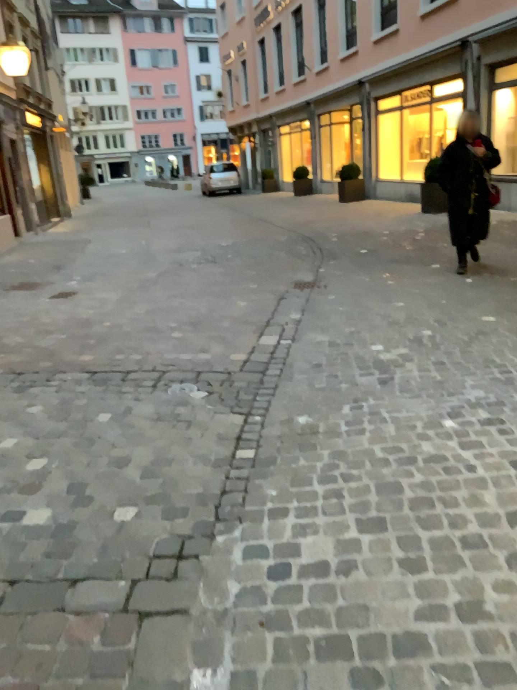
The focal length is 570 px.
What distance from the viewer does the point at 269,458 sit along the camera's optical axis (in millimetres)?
2596

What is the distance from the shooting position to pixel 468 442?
2.49 m

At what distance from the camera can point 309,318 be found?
480 cm

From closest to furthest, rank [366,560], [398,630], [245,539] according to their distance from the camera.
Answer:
1. [398,630]
2. [366,560]
3. [245,539]

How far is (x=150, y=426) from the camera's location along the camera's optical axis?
301 cm

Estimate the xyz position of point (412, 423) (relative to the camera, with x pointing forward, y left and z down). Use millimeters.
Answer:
(2729, -740, 410)

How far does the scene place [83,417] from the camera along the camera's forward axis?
315cm

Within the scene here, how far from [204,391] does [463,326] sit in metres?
2.02

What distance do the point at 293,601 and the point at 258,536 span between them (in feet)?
1.14

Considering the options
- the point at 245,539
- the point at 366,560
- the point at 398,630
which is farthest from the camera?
the point at 245,539

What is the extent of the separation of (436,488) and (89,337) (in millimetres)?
3305

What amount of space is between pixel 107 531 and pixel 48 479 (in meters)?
0.54

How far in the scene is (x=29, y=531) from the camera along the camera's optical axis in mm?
2158

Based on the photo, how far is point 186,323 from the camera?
16.0 ft

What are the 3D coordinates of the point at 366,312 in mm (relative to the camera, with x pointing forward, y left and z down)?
(4836, -924, -210)

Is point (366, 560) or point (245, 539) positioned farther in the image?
point (245, 539)

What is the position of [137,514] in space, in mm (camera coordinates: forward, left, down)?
(2223, 468, 691)

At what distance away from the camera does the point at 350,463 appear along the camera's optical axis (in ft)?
8.02

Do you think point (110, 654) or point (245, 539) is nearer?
point (110, 654)

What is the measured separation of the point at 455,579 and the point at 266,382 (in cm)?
191

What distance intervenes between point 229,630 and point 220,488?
30.7 inches

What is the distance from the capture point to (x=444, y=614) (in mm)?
1593

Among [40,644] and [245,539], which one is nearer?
[40,644]
